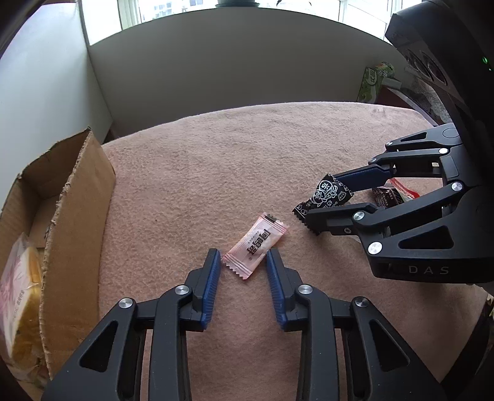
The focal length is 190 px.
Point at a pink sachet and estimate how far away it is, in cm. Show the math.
Position in the image: (249, 251)
Endpoints: (232, 270), (275, 218)
Apparent size = sqrt((275 - 232)^2 + (270 - 218)^2) = 67 px
True size: about 4.7 cm
Distance from the camera = focal length * true size / apparent size = 190 * 4.7 / 67 = 13.3 cm
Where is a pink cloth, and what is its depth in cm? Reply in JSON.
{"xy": [196, 180], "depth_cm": 16.1}
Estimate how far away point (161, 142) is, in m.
0.197
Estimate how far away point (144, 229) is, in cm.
13.6
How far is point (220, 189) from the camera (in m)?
0.156
